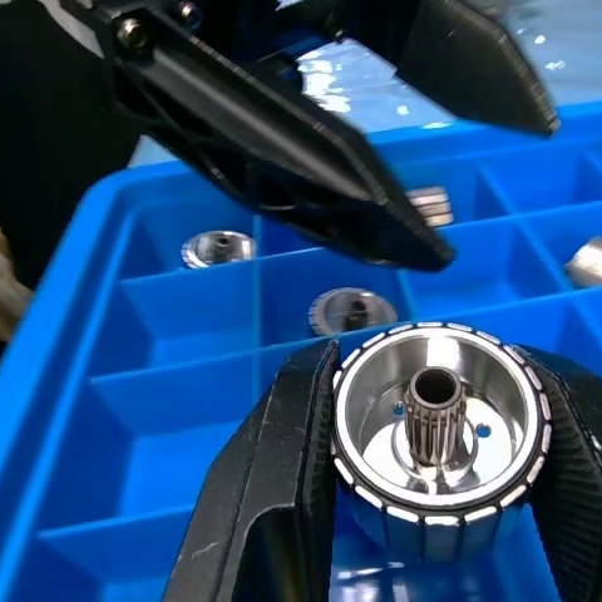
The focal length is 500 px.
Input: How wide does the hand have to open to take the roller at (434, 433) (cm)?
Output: 3.3
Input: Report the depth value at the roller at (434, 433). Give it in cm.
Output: 7.5
